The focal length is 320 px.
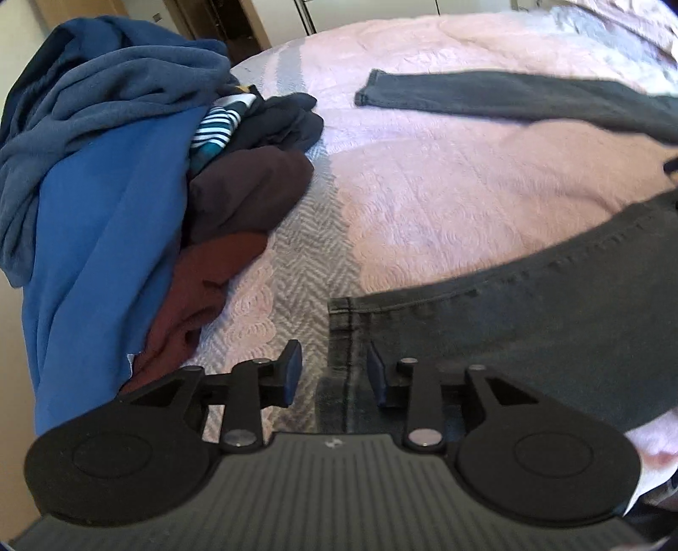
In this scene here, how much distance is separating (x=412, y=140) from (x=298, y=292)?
0.741 ft

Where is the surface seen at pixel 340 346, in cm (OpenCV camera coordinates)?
(0.2, 4.0, 17.7)

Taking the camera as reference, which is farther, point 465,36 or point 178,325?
point 465,36

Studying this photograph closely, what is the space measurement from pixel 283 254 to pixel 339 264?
54mm

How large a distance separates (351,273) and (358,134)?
226mm

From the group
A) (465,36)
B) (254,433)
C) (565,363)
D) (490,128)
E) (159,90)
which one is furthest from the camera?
(465,36)

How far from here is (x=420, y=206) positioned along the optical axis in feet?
0.824

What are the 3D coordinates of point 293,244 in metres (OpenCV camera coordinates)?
(-0.037, -0.026, 0.264)

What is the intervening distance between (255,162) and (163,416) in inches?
9.62

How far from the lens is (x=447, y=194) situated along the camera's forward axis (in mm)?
253

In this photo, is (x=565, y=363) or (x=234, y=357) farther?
(x=234, y=357)

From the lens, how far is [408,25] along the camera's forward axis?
76.4 cm

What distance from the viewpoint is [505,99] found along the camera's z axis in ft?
1.157

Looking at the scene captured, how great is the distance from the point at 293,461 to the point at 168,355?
0.630 ft

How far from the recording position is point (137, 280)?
190 mm

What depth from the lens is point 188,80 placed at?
0.674ft

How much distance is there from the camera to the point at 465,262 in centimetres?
20.5

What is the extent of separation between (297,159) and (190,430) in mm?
292

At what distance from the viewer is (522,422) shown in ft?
0.202

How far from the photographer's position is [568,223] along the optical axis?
200 millimetres

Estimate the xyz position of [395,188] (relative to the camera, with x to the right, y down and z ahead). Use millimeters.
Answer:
(53, -79, 275)

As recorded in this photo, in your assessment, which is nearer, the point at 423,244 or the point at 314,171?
the point at 423,244

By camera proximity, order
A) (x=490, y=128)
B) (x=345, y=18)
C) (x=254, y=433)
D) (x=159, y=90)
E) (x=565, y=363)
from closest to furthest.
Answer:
1. (x=254, y=433)
2. (x=565, y=363)
3. (x=159, y=90)
4. (x=490, y=128)
5. (x=345, y=18)
